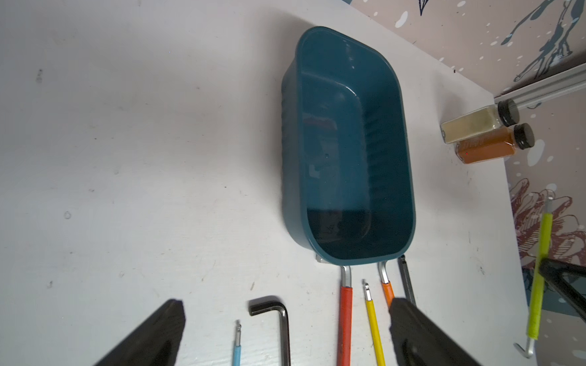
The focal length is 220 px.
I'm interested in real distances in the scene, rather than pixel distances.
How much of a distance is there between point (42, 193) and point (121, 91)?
0.333 feet

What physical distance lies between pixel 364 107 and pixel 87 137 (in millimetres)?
338

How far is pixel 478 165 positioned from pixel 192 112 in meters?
0.61

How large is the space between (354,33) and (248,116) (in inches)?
10.31

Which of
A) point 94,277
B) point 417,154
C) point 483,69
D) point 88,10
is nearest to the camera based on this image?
point 94,277

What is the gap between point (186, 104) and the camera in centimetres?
23.1

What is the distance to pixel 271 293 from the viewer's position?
9.64 inches

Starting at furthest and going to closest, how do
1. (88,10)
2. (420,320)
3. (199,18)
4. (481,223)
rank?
(481,223)
(199,18)
(88,10)
(420,320)

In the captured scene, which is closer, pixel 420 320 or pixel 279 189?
pixel 420 320

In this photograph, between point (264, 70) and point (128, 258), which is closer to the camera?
point (128, 258)

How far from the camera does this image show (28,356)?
153 mm

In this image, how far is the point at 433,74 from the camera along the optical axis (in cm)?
49.6

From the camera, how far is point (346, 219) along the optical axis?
12.09 inches

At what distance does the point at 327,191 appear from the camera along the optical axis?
30.0 cm

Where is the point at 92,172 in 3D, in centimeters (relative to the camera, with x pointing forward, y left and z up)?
(18.5, 17.0, 0.8)

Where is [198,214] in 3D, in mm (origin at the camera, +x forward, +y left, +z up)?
(221, 94, -29)

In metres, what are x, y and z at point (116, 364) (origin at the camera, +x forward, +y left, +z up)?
(0.060, 0.048, -0.047)

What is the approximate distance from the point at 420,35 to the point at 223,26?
1.373 ft

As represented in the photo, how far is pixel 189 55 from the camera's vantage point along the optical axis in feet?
0.79

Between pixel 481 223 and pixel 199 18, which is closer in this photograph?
pixel 199 18

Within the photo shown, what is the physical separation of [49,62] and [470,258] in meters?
0.66

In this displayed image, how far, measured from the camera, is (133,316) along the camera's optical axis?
18.4 centimetres

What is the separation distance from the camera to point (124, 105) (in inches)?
8.04
